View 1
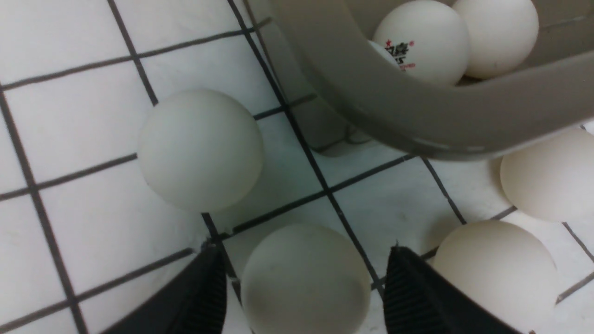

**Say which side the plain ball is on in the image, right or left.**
left

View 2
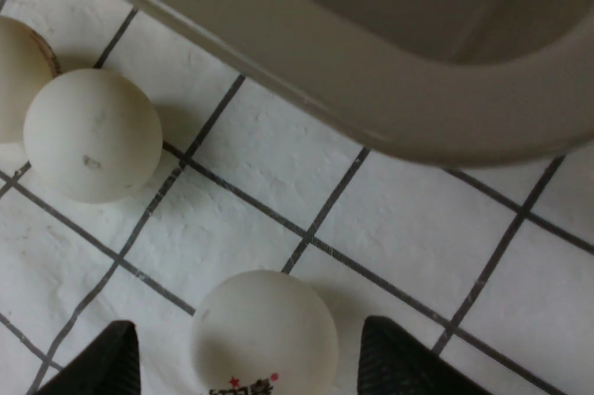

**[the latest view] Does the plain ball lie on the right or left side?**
left

